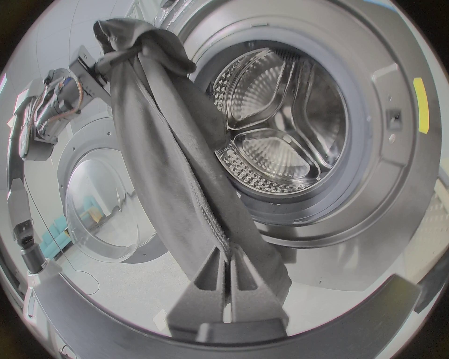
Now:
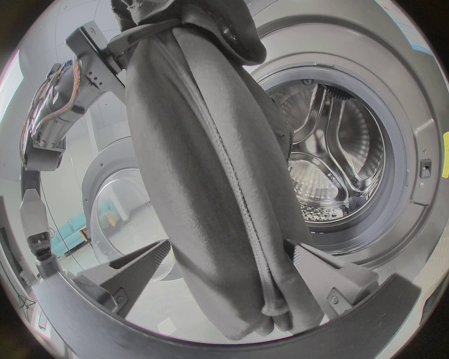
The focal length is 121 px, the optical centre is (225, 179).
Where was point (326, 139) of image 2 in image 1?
[293, 115]
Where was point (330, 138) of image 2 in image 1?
[298, 114]
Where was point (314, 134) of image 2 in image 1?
[281, 110]
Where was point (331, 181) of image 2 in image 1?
[302, 158]
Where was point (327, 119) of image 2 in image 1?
[293, 96]
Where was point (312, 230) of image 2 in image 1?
[278, 201]
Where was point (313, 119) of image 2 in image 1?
[281, 94]
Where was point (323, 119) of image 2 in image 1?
[290, 97]
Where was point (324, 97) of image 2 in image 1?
[292, 74]
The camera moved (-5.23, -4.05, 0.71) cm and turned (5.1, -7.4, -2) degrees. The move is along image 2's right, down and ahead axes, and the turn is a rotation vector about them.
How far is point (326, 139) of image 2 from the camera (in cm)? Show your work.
Same point in image 1: (293, 115)
Lens distortion: too large to triangulate
Depth by eye ≈ 30.6 cm
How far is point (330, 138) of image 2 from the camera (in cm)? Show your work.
Same point in image 1: (298, 114)
Lens distortion: too large to triangulate
Depth by eye ≈ 29.7 cm
